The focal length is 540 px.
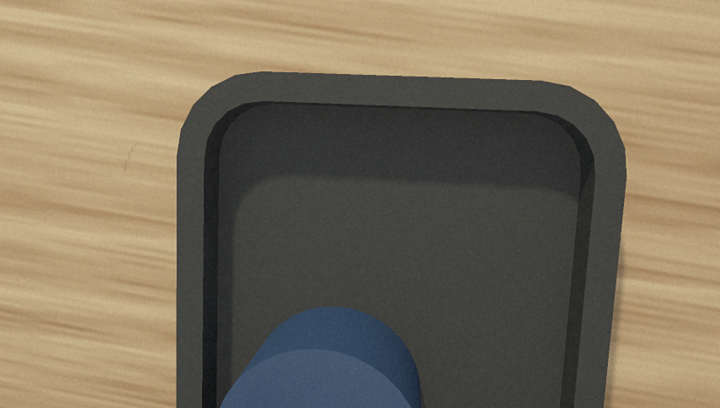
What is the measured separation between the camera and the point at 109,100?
0.14m

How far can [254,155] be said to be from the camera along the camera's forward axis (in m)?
0.14

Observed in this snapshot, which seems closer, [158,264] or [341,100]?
[341,100]

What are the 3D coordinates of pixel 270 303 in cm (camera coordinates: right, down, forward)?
(-2.4, 2.6, 14.3)

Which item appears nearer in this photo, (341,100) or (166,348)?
(341,100)

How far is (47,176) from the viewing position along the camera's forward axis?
14.8cm

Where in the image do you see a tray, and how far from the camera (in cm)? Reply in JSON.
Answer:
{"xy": [403, 229], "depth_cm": 13.8}

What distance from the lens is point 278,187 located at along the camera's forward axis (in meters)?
0.14

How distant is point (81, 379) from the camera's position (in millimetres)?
154

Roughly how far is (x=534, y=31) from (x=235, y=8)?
7.5cm

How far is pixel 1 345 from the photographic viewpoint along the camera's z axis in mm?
155

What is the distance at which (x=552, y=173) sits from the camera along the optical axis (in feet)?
0.44

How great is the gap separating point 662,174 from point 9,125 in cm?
17.0

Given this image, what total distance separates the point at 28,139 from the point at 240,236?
0.06 metres

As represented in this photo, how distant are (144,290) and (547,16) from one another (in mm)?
126

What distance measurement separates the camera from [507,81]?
0.398ft

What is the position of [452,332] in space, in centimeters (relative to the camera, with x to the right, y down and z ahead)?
(2.4, 3.3, 14.0)
